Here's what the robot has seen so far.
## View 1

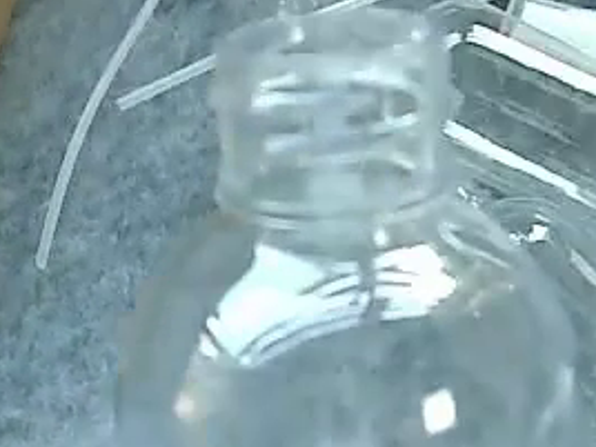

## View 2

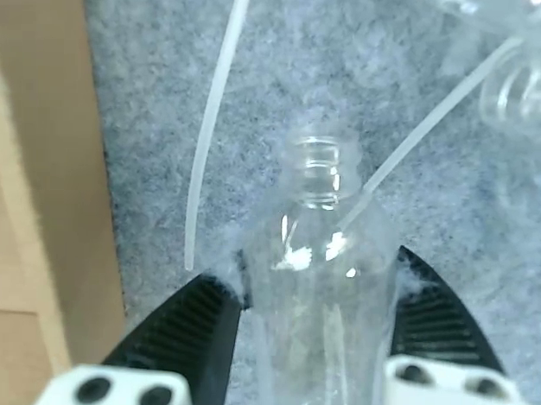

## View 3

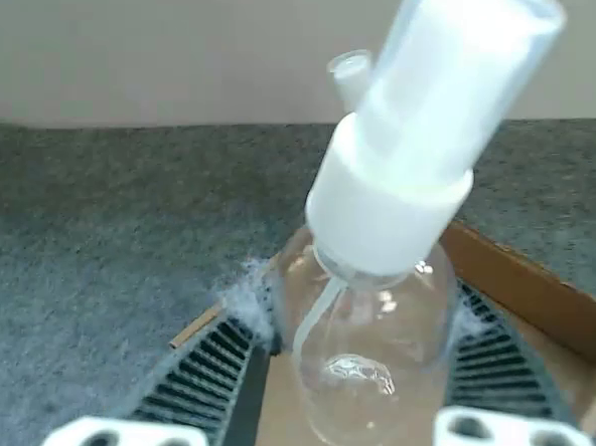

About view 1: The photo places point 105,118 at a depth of thirty centimetres.
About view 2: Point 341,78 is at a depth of ten centimetres.
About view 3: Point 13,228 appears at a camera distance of thirty-six centimetres.
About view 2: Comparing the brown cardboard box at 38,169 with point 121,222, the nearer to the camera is the brown cardboard box at 38,169.
